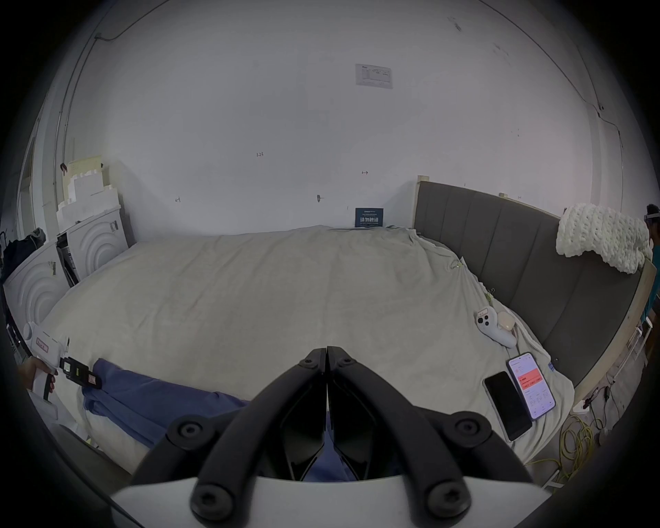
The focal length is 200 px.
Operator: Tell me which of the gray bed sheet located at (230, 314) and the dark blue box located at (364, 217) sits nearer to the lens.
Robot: the gray bed sheet
